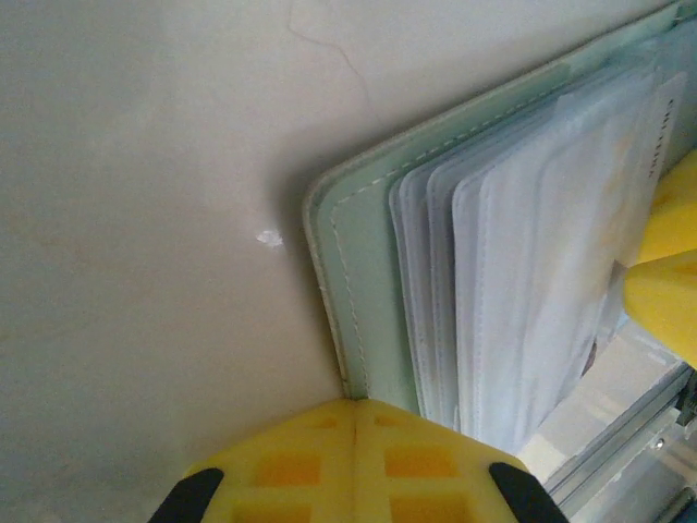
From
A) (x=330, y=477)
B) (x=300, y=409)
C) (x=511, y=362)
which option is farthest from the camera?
(x=511, y=362)

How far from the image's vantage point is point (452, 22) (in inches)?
2.56

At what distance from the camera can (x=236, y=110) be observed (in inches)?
2.08

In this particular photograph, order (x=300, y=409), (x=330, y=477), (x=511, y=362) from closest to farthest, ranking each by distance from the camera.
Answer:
(x=330, y=477) → (x=300, y=409) → (x=511, y=362)

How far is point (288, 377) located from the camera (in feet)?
0.253

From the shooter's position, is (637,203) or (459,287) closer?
(459,287)

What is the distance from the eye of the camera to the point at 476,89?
7.4cm

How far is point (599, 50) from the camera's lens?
3.42 inches

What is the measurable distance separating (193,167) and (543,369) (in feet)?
0.373

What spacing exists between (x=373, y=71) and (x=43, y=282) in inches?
1.98

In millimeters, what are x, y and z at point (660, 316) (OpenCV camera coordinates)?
(74, 13, 101)

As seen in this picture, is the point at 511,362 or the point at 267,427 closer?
the point at 267,427

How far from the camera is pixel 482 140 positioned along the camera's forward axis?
74 mm

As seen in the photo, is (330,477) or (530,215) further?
(530,215)

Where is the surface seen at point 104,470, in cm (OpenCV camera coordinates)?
(-3.7, 3.1, 6.4)

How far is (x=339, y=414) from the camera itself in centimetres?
8.2

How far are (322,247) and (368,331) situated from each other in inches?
0.87

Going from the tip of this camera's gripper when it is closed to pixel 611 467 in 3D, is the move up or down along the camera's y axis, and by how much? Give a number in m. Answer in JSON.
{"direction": "down", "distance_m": 0.105}

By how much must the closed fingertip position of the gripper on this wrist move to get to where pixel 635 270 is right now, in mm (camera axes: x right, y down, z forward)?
(70, -32, 12)

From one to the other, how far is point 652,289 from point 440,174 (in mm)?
68

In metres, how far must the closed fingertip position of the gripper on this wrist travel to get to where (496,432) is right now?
0.050

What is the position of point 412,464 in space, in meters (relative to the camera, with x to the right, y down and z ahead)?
(0.010, 0.034, 0.070)

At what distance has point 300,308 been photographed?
7.2 centimetres

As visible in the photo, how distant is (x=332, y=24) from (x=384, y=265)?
3.9cm

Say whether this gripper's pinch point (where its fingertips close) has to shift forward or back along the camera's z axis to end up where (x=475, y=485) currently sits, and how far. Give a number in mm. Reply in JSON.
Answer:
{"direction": "back", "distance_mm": 36}

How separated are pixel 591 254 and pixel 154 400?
0.106 metres

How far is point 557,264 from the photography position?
0.101 m
